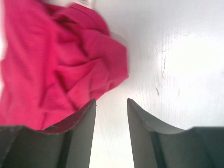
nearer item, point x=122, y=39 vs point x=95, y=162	Point x=122, y=39.
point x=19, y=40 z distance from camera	21.8 centimetres.
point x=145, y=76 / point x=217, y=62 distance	9.8 centimetres.
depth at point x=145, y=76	21.6 centimetres.
